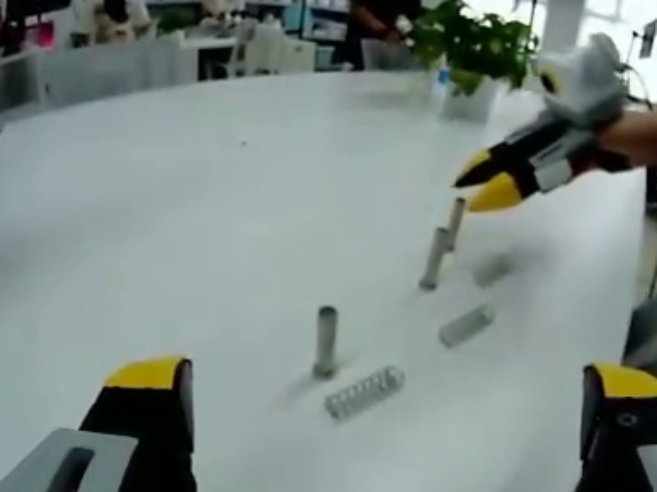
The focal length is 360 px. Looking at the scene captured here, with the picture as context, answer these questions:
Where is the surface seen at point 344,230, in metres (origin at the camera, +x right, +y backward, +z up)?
(0.017, -0.384, 0.016)

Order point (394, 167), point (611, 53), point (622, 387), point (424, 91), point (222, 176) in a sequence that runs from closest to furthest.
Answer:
point (622, 387)
point (611, 53)
point (222, 176)
point (394, 167)
point (424, 91)

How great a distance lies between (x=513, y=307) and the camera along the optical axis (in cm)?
28.9

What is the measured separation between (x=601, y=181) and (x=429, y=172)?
0.402 metres

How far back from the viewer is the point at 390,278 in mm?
321

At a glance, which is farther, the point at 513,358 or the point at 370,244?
the point at 370,244

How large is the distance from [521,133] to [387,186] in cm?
20.7

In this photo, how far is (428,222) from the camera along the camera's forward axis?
40.9 centimetres

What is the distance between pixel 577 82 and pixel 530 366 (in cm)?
23.4

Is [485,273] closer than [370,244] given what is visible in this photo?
Yes

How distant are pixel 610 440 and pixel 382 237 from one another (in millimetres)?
326

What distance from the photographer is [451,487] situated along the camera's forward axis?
164 millimetres

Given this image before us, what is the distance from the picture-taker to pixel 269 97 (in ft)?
2.901

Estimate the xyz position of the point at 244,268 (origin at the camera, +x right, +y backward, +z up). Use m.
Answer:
(-0.077, -0.322, -0.021)

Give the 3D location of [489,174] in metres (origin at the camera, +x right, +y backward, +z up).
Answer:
(0.155, -0.321, 0.068)

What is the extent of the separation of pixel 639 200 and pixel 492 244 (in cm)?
45.0

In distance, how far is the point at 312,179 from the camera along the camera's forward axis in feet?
1.591

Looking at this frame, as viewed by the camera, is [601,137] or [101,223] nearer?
[601,137]

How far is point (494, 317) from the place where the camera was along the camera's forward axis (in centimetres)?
27.9

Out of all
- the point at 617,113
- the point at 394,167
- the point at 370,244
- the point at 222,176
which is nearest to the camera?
the point at 617,113

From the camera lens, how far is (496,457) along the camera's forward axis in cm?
17.7

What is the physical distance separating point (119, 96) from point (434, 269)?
1.025 meters

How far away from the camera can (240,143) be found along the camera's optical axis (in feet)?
1.909
